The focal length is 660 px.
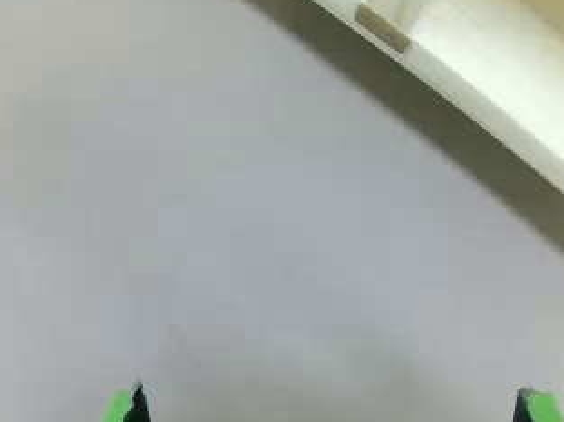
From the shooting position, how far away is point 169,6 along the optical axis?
0.271 m

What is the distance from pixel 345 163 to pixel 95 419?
0.468ft

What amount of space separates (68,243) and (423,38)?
15.4cm

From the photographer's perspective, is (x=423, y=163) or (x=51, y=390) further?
(x=423, y=163)

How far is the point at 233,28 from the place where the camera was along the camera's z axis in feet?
0.890

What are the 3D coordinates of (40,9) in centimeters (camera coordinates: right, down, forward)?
(-10.6, -8.8, 26.6)

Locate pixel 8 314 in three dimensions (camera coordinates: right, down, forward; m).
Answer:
(-0.109, 0.041, 0.243)

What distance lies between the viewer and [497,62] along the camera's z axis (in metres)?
0.201

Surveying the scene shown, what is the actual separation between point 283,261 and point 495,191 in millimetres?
95

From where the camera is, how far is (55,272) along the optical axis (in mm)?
248

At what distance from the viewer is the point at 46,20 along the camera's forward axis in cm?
26.6

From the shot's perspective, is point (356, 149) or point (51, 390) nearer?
point (51, 390)

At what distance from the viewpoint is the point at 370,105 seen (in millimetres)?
270

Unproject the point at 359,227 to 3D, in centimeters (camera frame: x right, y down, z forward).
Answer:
(3.1, 0.6, 26.1)

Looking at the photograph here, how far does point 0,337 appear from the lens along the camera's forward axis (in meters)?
0.242

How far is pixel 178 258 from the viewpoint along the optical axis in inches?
9.96

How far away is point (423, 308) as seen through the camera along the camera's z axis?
0.843ft

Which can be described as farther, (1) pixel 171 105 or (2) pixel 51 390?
(1) pixel 171 105

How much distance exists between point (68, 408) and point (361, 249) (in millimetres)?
132

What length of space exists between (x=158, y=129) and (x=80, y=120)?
33 millimetres
